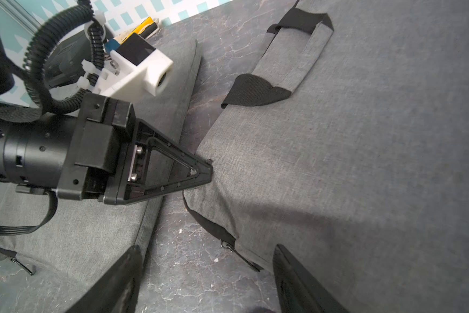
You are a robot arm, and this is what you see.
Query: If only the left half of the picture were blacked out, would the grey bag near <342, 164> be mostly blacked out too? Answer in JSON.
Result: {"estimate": "no"}
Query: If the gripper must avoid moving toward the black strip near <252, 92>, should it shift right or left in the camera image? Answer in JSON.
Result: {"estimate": "left"}
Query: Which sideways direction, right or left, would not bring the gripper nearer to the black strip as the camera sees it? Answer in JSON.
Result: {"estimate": "left"}
